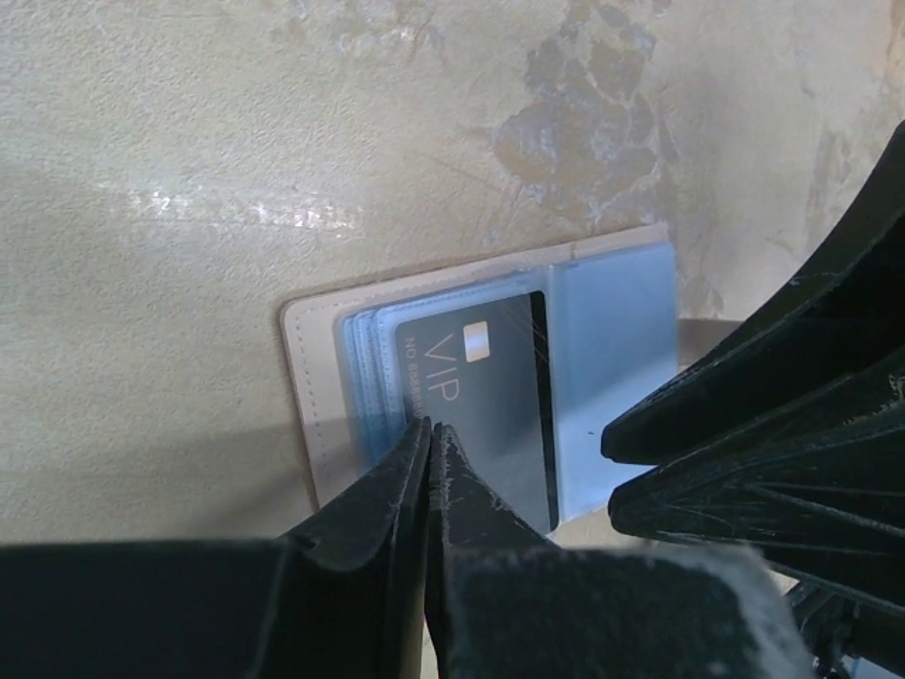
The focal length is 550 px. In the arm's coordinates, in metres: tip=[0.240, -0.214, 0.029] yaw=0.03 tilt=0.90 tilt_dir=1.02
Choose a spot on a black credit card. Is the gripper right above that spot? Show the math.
Black credit card: at (488, 403)
Spot straight below the gripper: (398, 420)
Offset right in the picture ≈ 0.025 m
Offset up in the picture ≈ 0.003 m
Picture right, in the arm's axes = (cos(yaw), sin(yaw)) = (cos(0.03), sin(0.03)) = (1.000, 0.030)
Picture up, in the arm's axes = (-sin(yaw), cos(yaw)) = (-0.030, 1.000)
Move = offset right · picture right + offset up · picture up = 0.025 · (1.000, 0.030) + 0.003 · (-0.030, 1.000) = (0.025, 0.004) m
Target = tip + move = (0.240, -0.214) + (0.025, 0.004) = (0.265, -0.210) m
Length of the move = √(0.025² + 0.004²) = 0.025 m
Lined up (within 0.02 m)? 0.025 ≥ 0.02, so no
